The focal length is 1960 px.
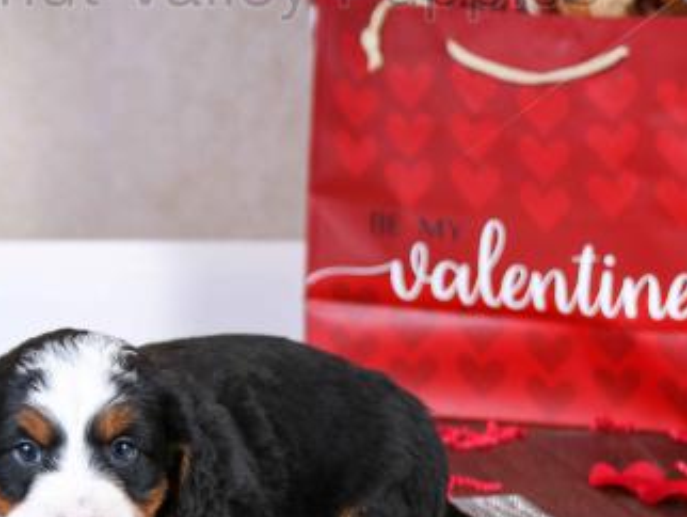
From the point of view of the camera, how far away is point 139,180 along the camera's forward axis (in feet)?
12.5

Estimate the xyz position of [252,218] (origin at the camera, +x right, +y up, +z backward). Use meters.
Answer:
(-0.18, 0.08, -3.85)

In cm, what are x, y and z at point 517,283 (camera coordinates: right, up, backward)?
(30, -4, -336)

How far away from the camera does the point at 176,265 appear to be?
3782mm

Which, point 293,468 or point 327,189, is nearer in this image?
point 293,468

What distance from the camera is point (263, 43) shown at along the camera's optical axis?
3786 millimetres

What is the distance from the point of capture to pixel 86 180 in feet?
12.4

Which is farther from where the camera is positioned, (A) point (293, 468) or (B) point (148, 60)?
(B) point (148, 60)

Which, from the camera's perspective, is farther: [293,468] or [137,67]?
[137,67]

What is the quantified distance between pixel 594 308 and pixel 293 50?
85 cm

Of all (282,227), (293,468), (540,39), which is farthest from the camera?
(282,227)

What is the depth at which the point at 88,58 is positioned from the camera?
3.75 metres

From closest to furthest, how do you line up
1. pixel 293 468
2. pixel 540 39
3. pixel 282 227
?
pixel 293 468 → pixel 540 39 → pixel 282 227

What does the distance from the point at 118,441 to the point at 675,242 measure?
4.68 ft

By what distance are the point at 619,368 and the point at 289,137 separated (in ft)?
2.84

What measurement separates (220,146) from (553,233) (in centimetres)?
78

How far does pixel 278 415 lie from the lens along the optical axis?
7.80 feet

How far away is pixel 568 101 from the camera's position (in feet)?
10.8

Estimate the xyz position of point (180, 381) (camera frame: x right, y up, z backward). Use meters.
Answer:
(-0.19, -0.14, -2.22)

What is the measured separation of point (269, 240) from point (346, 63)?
59cm

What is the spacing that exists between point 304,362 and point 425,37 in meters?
1.01

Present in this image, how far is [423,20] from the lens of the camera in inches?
131

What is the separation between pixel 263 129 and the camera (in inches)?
150
